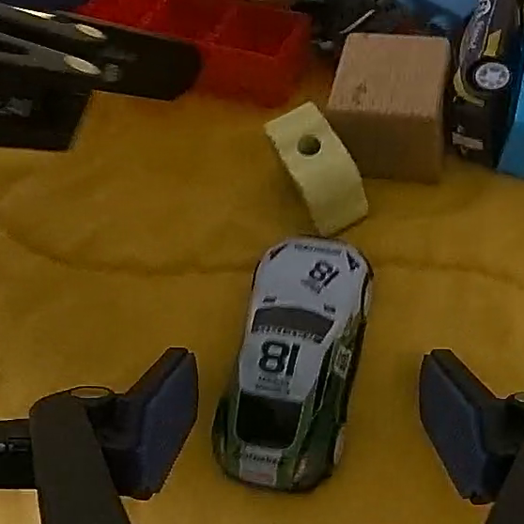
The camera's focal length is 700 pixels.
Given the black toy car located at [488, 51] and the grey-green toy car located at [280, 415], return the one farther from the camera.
the black toy car
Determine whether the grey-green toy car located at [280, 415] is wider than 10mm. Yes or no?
yes
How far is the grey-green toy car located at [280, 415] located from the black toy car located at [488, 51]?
around 11.0cm
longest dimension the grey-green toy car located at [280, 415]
around 6.1cm
